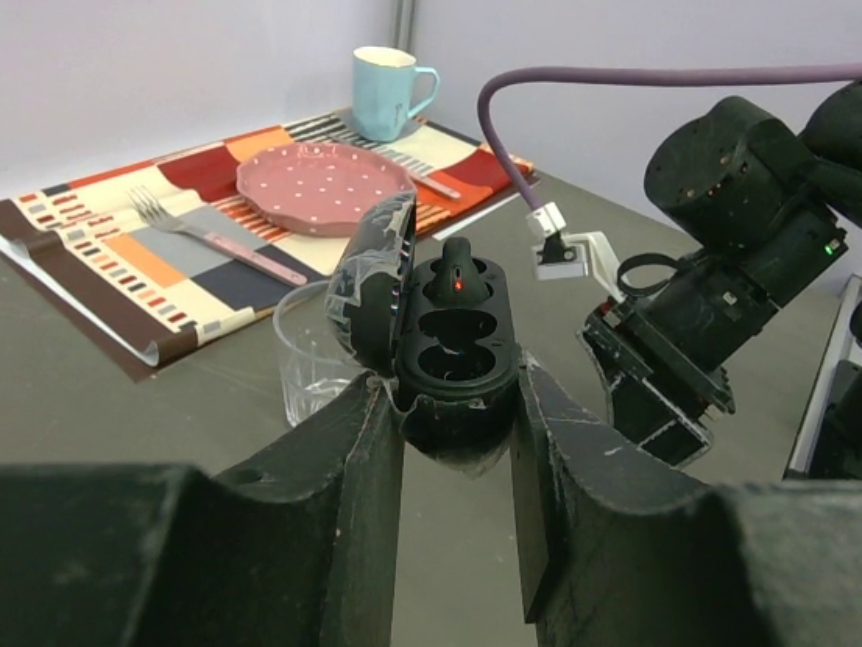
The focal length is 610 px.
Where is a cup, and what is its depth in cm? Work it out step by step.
Pixel: (385, 72)
Edge pixels: (394, 140), (397, 51)
Size in pixels = sqrt((397 - 394)^2 + (140 - 51)^2) = 89 px
Real size: about 12.0 cm
Distance from the camera = focal length * real size / size in pixels = 610 * 12.0 / 89 = 82.2 cm
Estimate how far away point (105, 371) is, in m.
0.439
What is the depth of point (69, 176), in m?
0.661
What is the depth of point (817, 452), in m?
0.473
